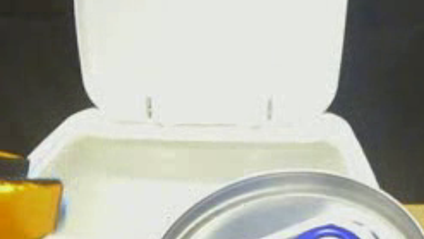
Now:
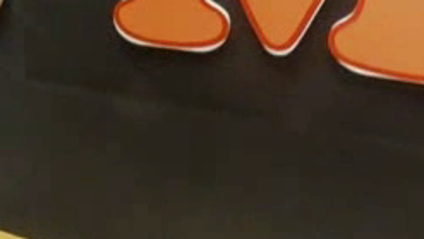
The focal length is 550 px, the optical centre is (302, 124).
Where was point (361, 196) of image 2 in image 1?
hidden
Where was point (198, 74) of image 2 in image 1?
out of view
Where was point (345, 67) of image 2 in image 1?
out of view
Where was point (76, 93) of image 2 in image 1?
out of view
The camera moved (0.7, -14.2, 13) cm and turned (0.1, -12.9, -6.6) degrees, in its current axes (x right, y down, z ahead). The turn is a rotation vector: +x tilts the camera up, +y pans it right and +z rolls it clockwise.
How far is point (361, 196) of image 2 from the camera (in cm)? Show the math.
Same point in image 1: hidden, so can't triangulate
Depth ≈ 51.6 cm
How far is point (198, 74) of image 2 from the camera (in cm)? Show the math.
Same point in image 1: out of view, so can't triangulate
Depth ≈ 49.0 cm
